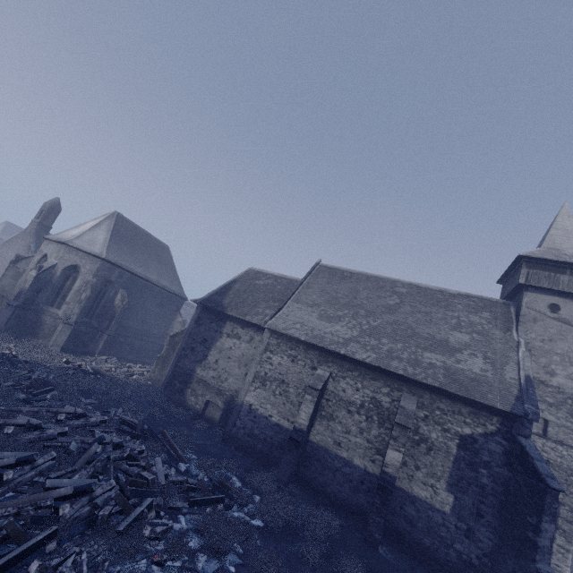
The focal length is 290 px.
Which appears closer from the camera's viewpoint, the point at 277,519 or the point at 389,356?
the point at 277,519

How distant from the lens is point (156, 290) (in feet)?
91.2

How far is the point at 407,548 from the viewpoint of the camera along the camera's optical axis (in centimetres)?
1184

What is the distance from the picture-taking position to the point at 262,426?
1581 cm

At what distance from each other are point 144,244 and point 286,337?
748 inches

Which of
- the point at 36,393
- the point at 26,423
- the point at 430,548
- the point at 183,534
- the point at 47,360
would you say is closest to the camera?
the point at 183,534

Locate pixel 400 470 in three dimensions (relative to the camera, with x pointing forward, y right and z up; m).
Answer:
(12.87, 5.13, -8.26)

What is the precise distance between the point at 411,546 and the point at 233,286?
17.8 meters

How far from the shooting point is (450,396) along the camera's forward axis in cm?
1320

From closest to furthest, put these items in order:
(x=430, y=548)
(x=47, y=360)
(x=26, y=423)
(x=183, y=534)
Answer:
(x=183, y=534), (x=26, y=423), (x=430, y=548), (x=47, y=360)

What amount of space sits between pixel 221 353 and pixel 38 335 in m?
13.7

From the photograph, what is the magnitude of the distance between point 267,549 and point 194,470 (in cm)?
480

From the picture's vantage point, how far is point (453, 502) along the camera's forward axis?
38.8 ft

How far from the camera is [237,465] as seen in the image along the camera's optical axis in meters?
13.0

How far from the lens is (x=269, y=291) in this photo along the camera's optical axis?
71.2 feet

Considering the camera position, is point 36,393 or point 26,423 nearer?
point 26,423

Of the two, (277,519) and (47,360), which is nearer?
(277,519)

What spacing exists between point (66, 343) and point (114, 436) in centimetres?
1458

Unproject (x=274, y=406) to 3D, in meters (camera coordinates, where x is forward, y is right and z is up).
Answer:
(15.98, -0.67, -6.72)

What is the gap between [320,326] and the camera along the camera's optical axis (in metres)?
17.3

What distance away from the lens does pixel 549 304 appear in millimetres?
15016

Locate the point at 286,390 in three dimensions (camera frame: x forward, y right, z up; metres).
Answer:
(16.06, -0.03, -5.85)

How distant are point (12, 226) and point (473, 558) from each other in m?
100
